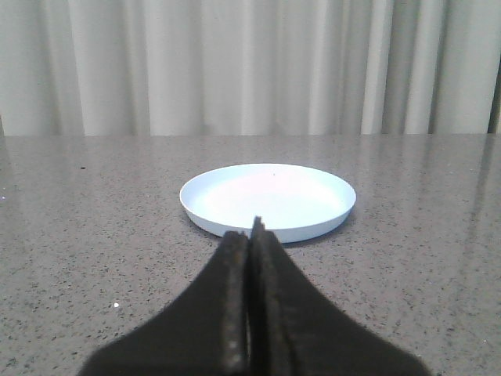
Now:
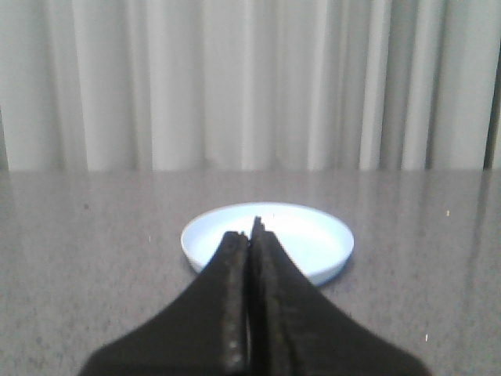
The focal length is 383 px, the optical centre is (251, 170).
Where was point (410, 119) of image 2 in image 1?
[414, 82]
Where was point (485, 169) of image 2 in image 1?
[489, 134]
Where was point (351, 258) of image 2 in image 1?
[353, 212]
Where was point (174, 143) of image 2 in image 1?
[172, 108]
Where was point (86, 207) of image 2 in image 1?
[83, 168]
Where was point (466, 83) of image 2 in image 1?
[472, 44]
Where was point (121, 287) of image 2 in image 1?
[119, 238]
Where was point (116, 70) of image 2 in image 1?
[111, 31]
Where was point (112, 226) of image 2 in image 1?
[109, 185]
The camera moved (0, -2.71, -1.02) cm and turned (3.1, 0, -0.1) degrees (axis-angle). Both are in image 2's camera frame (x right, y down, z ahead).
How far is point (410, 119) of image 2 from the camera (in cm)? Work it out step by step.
Same point in image 1: (414, 82)
Lens distortion: small
With the camera's turn undone = (414, 82) rotated by (-3.1, 0, 0.1) degrees = (412, 104)
Disparity in y = 104 - 119 = -15 px
Pixels from centre = 104 - 170 = -66 px
Depth = (focal length · move down - pixels from centre · move ahead) / disparity = (383 · (-2.71) - (-66) · (-1.02)) / (-15) = (-1037.93 - 67.32) / (-15) = -1105.25 / (-15) = 73.7 cm
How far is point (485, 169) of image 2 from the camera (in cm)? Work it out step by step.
Same point in image 1: (489, 134)
Lens distortion: small
With the camera's turn undone = (489, 134) rotated by (-3.1, 0, 0.1) degrees = (488, 155)
Disparity in y = 155 - 169 = -14 px
Pixels from centre = 155 - 170 = -15 px
Depth = (focal length · move down - pixels from centre · move ahead) / disparity = (383 · (-2.71) - (-15) · (-1.02)) / (-14) = (-1037.93 - 15.3) / (-14) = -1053.23 / (-14) = 75.2 cm
